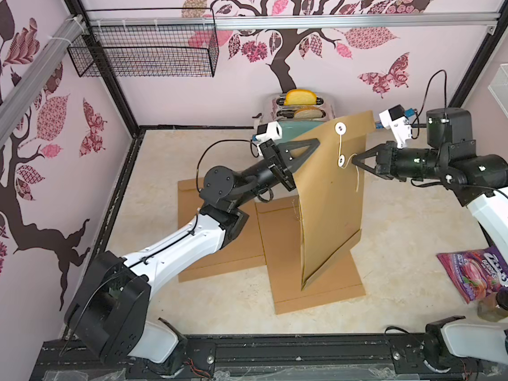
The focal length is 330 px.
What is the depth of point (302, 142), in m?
0.64
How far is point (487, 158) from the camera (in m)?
0.50
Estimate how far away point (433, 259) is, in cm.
90.6
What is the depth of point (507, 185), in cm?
47.6
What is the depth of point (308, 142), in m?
0.63
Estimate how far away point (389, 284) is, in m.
0.86
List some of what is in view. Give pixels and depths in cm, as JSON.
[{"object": "yellow bread slice", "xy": [299, 97], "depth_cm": 104.3}]
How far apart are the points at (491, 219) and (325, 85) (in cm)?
77.0
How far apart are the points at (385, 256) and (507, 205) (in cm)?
50.3
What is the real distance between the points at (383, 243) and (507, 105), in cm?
51.6
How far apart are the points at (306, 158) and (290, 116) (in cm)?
43.5
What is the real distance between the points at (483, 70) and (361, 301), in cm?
82.1
